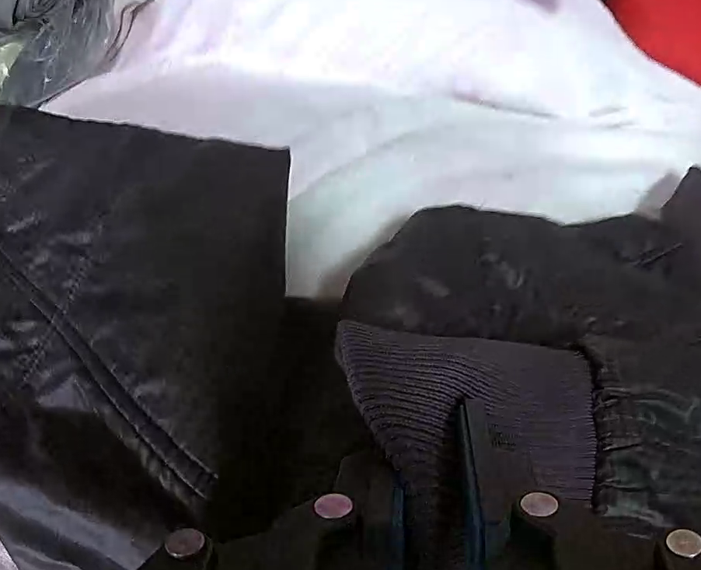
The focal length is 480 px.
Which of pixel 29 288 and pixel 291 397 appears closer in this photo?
pixel 291 397

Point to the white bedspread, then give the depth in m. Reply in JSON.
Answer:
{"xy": [413, 84], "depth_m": 0.348}

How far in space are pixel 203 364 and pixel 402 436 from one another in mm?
61

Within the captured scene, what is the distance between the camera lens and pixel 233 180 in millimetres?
168

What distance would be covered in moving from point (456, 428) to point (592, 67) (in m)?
0.375

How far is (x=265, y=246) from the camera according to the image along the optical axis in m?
0.155

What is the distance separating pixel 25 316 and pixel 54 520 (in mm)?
96

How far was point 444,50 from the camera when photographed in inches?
13.55

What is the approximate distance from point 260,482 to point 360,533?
0.059 meters

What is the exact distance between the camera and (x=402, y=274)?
181mm

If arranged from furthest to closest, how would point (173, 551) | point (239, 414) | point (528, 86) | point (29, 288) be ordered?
point (528, 86), point (29, 288), point (239, 414), point (173, 551)

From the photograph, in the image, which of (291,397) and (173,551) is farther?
(291,397)

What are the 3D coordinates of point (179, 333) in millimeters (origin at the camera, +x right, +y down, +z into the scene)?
(-52, 14, 137)

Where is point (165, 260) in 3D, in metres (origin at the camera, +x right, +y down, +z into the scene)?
(-0.063, -0.008, 0.154)

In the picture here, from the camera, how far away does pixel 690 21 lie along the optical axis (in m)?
0.437

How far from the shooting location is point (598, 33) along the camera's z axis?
14.30 inches

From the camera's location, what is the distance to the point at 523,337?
176mm

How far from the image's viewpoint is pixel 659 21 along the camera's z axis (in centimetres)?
45.0
